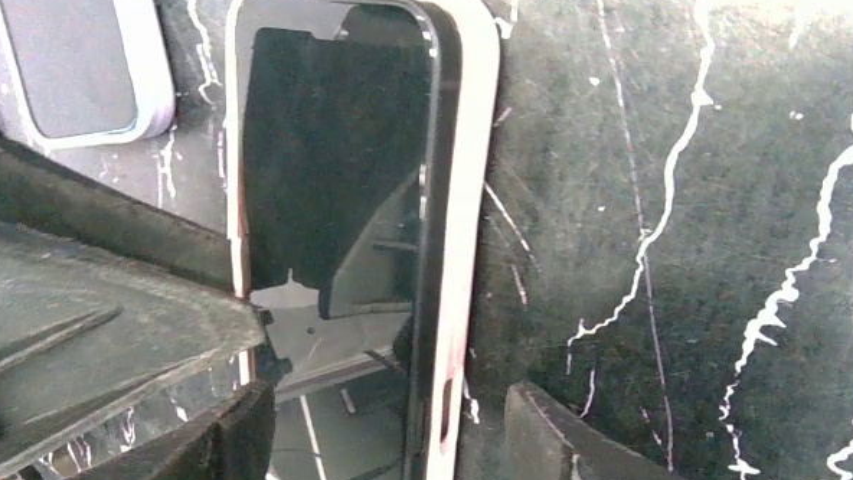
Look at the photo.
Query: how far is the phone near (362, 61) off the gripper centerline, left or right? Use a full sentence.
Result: The arm's lateral step to align the jaws with the phone near (362, 61) is 4 millimeters to the left.
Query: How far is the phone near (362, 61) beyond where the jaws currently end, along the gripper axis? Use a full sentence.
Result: For the fingertips to be even with the phone near (362, 61), the arm must advance 48 millimeters.
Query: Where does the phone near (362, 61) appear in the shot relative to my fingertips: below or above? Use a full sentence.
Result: The phone near (362, 61) appears above the fingertips in the shot.
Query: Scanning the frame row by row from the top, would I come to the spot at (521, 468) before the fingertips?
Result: No.
